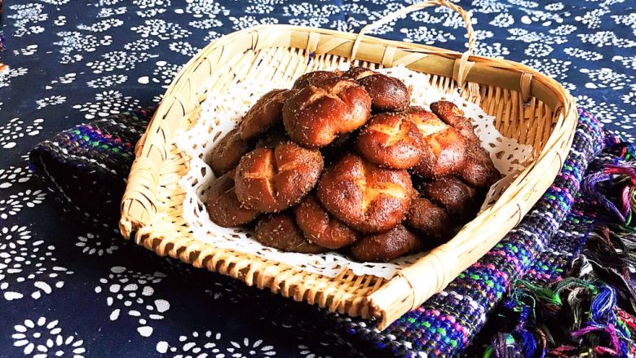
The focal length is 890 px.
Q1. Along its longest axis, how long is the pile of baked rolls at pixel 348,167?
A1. 7.7 inches

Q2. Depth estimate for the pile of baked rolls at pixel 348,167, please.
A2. 23.5 inches

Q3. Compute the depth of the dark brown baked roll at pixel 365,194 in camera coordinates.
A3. 23.4 inches

